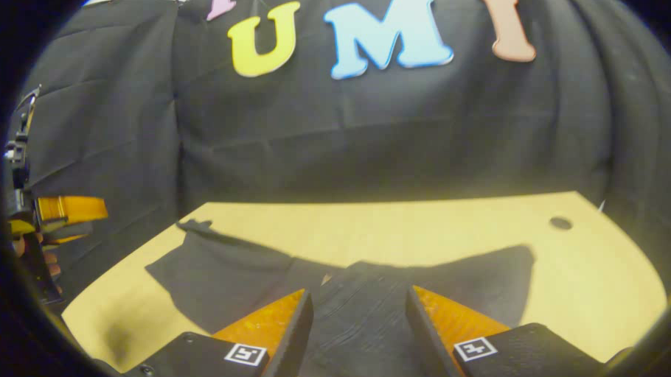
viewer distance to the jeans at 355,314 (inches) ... 10.6
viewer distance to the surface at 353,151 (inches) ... 29.3
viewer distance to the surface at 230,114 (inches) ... 33.0
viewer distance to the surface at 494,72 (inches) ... 19.6
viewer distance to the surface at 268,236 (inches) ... 21.0
